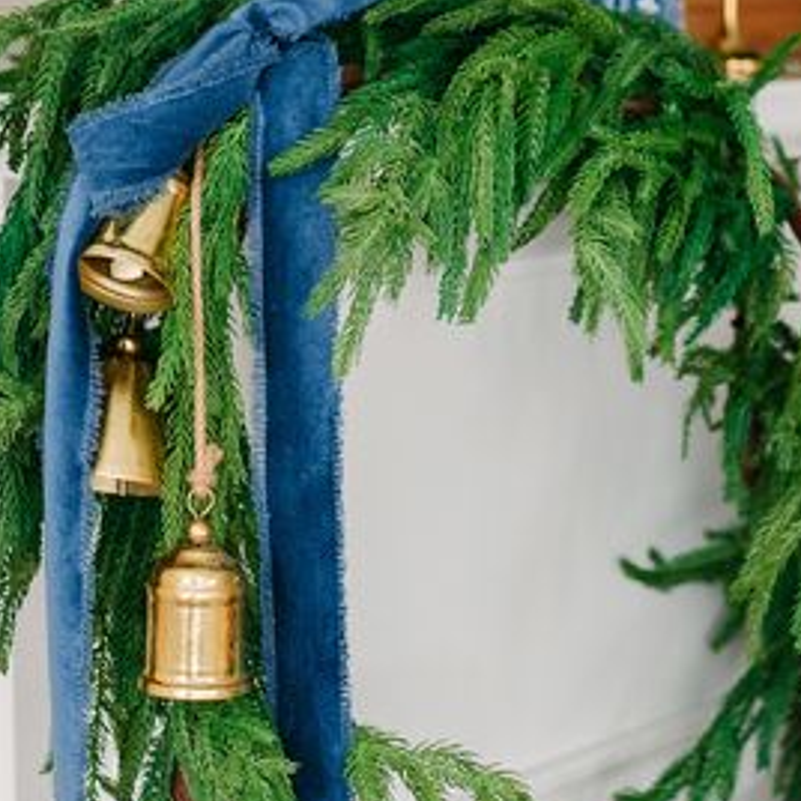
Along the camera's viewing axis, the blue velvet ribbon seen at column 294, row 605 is 1.67 m out.
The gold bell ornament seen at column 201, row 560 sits 1.61 m from the camera.
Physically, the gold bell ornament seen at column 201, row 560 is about 0.22 m in length.
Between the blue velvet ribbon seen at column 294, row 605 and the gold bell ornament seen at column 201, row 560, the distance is 0.07 m.
